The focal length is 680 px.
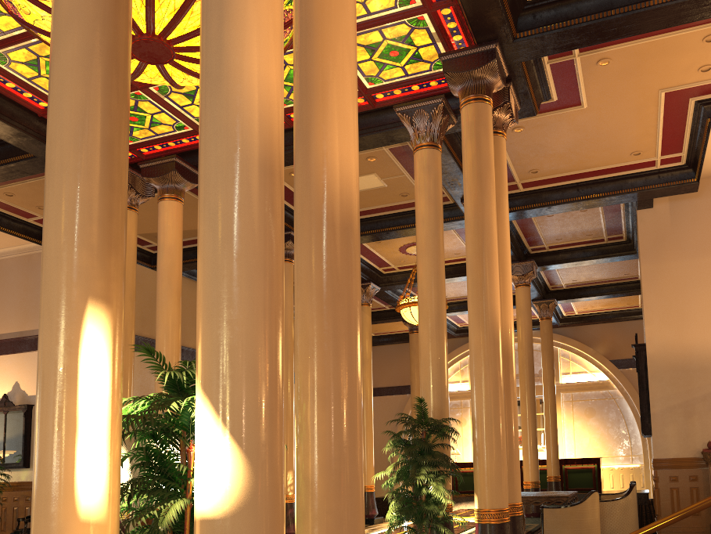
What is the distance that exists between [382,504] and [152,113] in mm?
15334

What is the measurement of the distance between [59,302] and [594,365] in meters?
21.9

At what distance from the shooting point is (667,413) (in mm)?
11464

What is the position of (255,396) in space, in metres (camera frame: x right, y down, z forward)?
(-0.38, 0.49, 2.58)

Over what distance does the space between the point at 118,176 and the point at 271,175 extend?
2.76ft

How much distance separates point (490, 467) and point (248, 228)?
4.85 metres

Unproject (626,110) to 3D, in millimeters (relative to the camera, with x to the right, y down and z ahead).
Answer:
(3761, -2163, 9827)

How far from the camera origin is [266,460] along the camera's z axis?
2.53 metres

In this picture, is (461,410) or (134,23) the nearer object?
(134,23)

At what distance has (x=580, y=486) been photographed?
19.1m

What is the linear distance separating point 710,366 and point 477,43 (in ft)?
24.0

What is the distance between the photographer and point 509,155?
11115 millimetres

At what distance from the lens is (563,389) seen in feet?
74.6

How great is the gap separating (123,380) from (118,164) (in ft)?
24.0

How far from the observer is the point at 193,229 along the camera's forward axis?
1412cm

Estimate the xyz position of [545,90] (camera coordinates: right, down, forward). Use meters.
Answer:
(2.44, -2.26, 9.21)

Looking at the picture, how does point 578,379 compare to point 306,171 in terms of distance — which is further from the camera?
point 578,379

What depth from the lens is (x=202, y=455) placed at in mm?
2547

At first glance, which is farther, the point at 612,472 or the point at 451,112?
the point at 612,472

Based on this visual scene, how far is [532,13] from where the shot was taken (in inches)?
303

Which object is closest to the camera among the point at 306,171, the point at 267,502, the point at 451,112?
the point at 267,502

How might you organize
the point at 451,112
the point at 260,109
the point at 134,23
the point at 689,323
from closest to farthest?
the point at 260,109, the point at 134,23, the point at 451,112, the point at 689,323

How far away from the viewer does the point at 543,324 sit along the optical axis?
1911 centimetres
